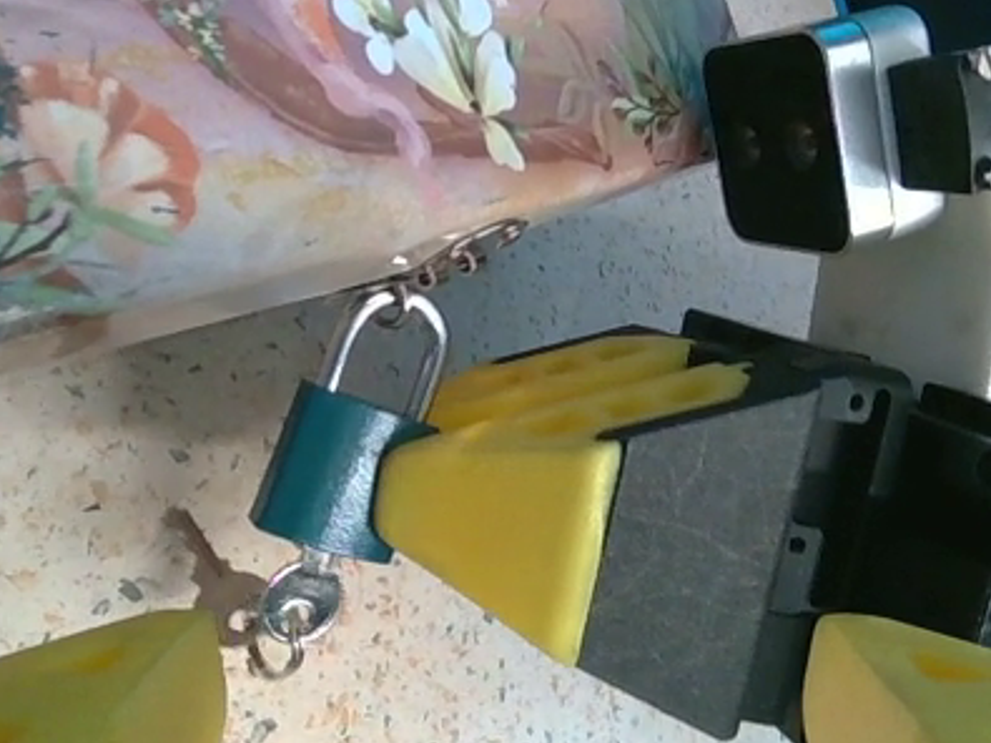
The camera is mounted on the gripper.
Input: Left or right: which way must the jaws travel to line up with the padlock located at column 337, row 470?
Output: Left
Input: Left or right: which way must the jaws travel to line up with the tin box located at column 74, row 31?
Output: Left
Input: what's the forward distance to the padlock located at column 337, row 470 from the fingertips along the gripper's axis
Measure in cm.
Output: Approximately 5.6 cm
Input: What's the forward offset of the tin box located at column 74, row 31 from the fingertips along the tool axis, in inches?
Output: Approximately 1.1 in
